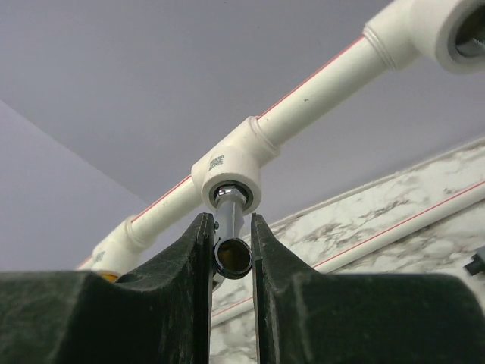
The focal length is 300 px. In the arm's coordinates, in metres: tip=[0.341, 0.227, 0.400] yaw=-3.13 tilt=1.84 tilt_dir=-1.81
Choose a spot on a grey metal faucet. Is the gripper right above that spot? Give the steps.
Grey metal faucet: pixel (229, 241)
Going straight down, the gripper lands at: (235, 225)
Gap right in the picture ≈ -0.001 m
Gap up in the picture ≈ -0.013 m
Picture right, in the arm's axes = (cos(yaw), sin(yaw)) = (cos(-3.13), sin(-3.13)) = (-1.000, -0.012)
Picture up, in the arm's axes = (-sin(yaw), cos(yaw)) = (0.012, -1.000)
Move = gap right × picture right + gap up × picture up = -0.001 × (-1.000, -0.012) + (-0.013) × (0.012, -1.000) = (0.001, 0.013) m
New position = tip + move = (0.341, 0.227) + (0.001, 0.013) = (0.342, 0.240) m
Distance to move = √(0.001² + 0.013²) = 0.013 m
Lined up (within 0.02 m)? 0.013 < 0.02, so yes
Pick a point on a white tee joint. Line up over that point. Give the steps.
White tee joint: pixel (227, 171)
Going straight down, the gripper lands at: (235, 225)
Gap right in the picture ≈ 0.004 m
Gap up in the picture ≈ 0.036 m
Picture right, in the arm's axes = (cos(yaw), sin(yaw)) = (cos(-3.13), sin(-3.13)) = (-1.000, -0.012)
Picture up, in the arm's axes = (-sin(yaw), cos(yaw)) = (0.012, -1.000)
Move = gap right × picture right + gap up × picture up = 0.004 × (-1.000, -0.012) + 0.036 × (0.012, -1.000) = (-0.004, -0.036) m
New position = tip + move = (0.341, 0.227) + (-0.004, -0.036) = (0.337, 0.191) m
Distance to move = √((-0.004)² + (-0.036)²) = 0.036 m
Lined up before the move (within 0.02 m)? 0.036 ≥ 0.02, so no
